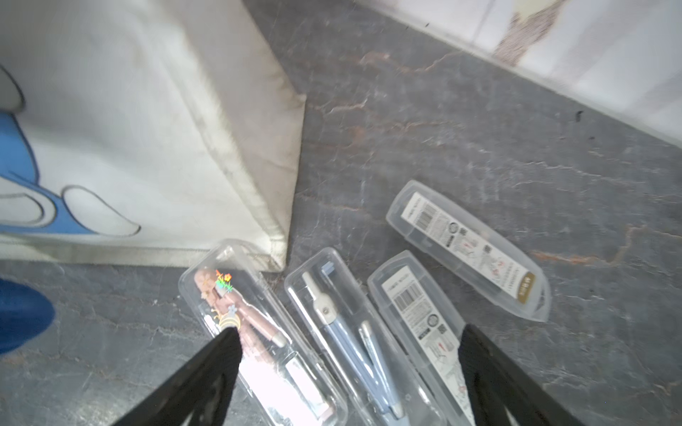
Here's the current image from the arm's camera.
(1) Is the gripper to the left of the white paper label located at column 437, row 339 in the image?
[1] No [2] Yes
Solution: [2]
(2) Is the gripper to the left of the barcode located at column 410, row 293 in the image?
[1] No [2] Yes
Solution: [2]
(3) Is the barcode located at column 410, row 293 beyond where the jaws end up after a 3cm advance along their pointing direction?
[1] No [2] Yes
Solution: [2]
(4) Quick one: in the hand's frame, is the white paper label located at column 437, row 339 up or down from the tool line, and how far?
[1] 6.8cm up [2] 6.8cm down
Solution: [2]
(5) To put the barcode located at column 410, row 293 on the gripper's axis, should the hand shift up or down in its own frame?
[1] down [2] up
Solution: [1]
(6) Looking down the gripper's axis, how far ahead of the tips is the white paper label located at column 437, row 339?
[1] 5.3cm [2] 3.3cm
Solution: [1]
